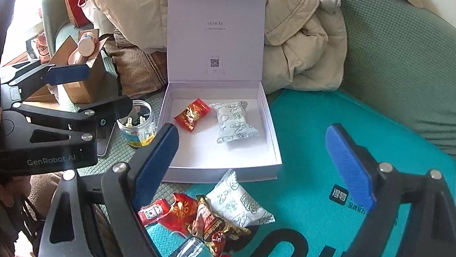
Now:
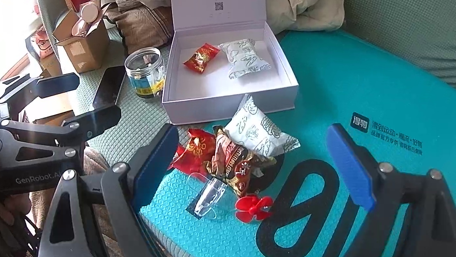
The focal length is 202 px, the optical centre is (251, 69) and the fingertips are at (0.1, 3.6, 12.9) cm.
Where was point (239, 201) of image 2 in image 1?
out of view
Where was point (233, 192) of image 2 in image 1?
[209, 251]
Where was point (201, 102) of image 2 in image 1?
[187, 170]
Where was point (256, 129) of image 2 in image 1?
[236, 203]
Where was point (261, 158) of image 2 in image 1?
[236, 230]
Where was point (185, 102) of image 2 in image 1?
[172, 168]
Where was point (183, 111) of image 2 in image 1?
[170, 174]
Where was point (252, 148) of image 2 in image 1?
[230, 218]
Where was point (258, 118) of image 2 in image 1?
[238, 194]
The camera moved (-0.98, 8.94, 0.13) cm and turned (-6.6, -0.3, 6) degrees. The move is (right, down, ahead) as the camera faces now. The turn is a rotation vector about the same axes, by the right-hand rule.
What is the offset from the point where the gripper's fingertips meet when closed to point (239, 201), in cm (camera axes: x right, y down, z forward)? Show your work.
Match in image 1: out of view, so can't triangulate
Estimated depth ≈ 20.9 cm
Right of the camera ≈ -1.5 cm
Down from the camera ≈ 16.3 cm
Offset = (right, down, depth) − fingertips = (-1.5, 16.3, 20.9) − (0.1, 3.6, 12.9) = (-1.6, 12.7, 8.0) cm
Between the fingers? no
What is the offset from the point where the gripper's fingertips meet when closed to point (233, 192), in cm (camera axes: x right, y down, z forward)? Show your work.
Match in image 1: (209, 251)
Lens distortion: too large to triangulate
Estimated depth ≈ 23.9 cm
Right of the camera ≈ -2.5 cm
Down from the camera ≈ 16.9 cm
Offset = (right, down, depth) − fingertips = (-2.5, 16.9, 23.9) − (0.1, 3.6, 12.9) = (-2.6, 13.3, 11.0) cm
Between the fingers? no
